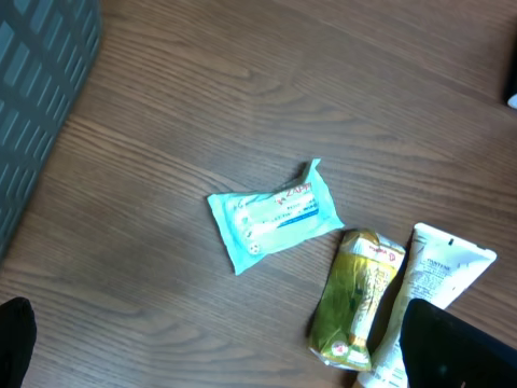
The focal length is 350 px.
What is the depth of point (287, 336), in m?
0.377
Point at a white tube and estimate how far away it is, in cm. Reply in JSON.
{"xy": [449, 262], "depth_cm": 35.7}
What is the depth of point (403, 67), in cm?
40.4
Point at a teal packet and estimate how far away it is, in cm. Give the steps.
Pixel: (267, 221)
Edge pixels: (222, 236), (330, 196)
Size in pixels = sqrt((330 - 222)**2 + (236 - 196)**2) = 115 px
Physical size ~ 12.3 cm
Depth = focal length * physical size / size in pixels = 350 * 12.3 / 115 = 37.4 cm
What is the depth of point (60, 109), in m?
0.327
